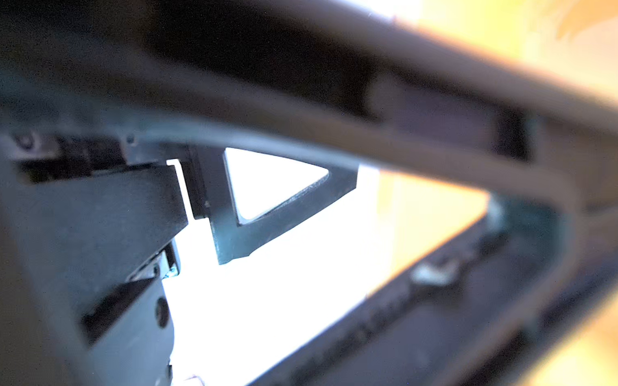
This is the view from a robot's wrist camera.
Input: Distance from the spot at <550, 377> to the spot at <578, 46> in cm?
Output: Around 12 cm.
Input: Distance from the spot at <609, 19> to the spot at <547, 375> in cm?
Output: Around 13 cm.
Input: Distance from the spot at <571, 3> to the spot at <141, 345> in cm?
Output: Around 18 cm.
Input: closer to camera: the spot at <141, 345> or the spot at <571, 3>?
Output: The spot at <141, 345>, by the look of it.
Input: Please tell me the depth of the spot at <609, 19> as seen from the camera. I need it in cm.
Output: The spot at <609, 19> sits about 11 cm away.
Input: Give the depth of the spot at <577, 42> relative to the camera. I need it in cm.
Output: It's roughly 11 cm from the lens.
Input: Say the depth of the spot at <547, 375>. I need it in cm.
Output: 11 cm.
